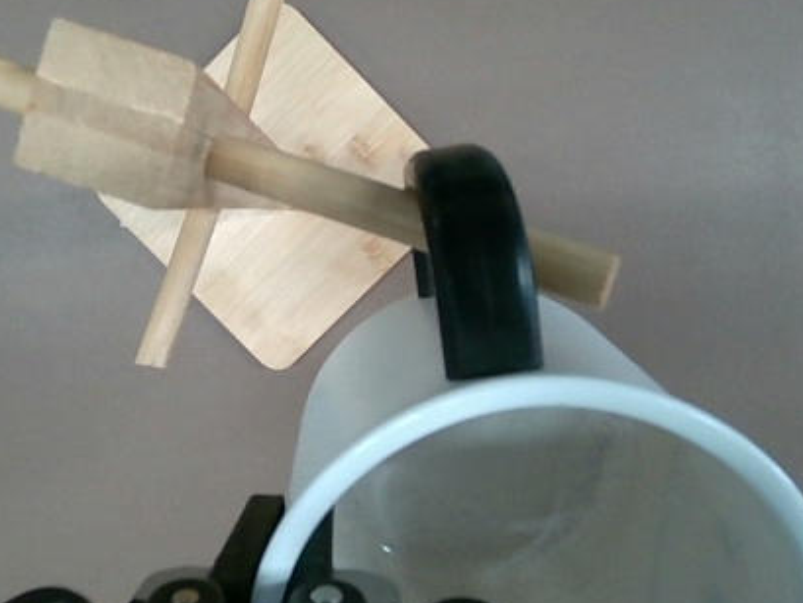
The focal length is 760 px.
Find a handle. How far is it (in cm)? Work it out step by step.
Position in the image: (476, 262)
Endpoints: (462, 146), (499, 373)
Size in the image = √((499 − 462)² + (373 − 146)²) = 230 px
True size ≈ 3.9 cm
Depth = focal length × true size / size in the image = 760 × 3.9 / 230 = 12.9 cm
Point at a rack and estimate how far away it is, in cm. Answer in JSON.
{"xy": [148, 144], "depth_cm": 13.2}
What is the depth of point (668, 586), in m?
0.16
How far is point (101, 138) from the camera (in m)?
0.13
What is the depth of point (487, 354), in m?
0.12
